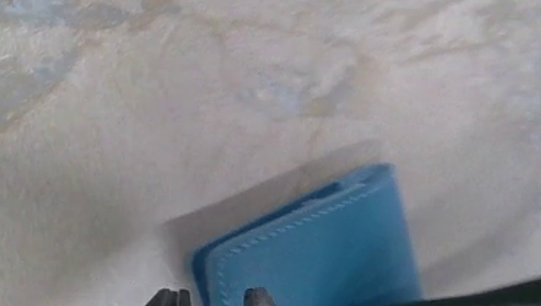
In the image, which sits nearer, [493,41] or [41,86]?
[41,86]

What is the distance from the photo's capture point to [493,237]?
0.254m

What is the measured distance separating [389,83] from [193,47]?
0.074 metres

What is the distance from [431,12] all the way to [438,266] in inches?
3.69

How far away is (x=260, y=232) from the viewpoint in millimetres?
187

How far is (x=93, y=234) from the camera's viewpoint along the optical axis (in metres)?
0.166

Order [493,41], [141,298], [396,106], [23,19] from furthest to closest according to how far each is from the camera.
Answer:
[493,41]
[396,106]
[141,298]
[23,19]

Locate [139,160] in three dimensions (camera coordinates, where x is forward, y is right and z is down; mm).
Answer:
(171, -36, 2)

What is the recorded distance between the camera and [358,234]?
20.1 cm

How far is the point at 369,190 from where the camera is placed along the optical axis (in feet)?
0.666

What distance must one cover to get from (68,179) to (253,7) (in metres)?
0.073

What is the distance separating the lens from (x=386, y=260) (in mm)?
208

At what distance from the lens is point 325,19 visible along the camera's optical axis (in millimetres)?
201

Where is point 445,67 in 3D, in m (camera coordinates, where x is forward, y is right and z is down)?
(0.230, 0.063, -0.031)

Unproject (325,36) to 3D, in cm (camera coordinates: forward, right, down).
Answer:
(20.1, 1.7, -3.6)

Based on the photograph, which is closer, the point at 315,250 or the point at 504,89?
the point at 315,250

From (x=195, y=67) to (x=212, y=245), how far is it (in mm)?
52

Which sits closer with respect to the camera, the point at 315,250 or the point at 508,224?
the point at 315,250

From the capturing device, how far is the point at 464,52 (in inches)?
9.26

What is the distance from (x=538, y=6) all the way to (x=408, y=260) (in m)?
0.119

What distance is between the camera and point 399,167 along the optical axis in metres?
0.223

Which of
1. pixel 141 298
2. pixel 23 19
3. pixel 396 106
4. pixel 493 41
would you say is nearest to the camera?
pixel 23 19

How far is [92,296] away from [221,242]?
41mm
